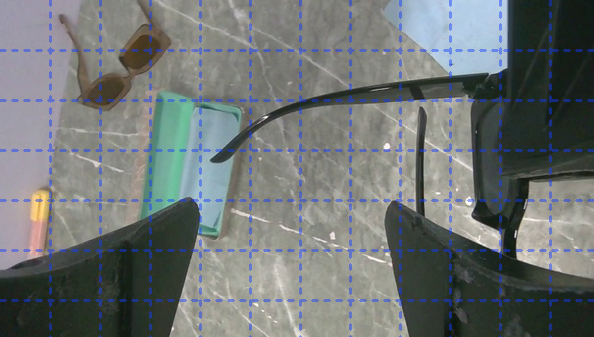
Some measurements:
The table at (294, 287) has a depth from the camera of 14.8 inches.
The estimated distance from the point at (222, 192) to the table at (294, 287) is 5.5 inches.
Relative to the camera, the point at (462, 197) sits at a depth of 12.5 inches.
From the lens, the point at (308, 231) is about 14.6 inches away.
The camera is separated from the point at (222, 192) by 15.8 inches.
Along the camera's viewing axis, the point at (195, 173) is 15.8 inches out.
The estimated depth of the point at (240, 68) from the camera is 15.6 inches.
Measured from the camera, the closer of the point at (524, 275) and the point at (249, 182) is the point at (524, 275).
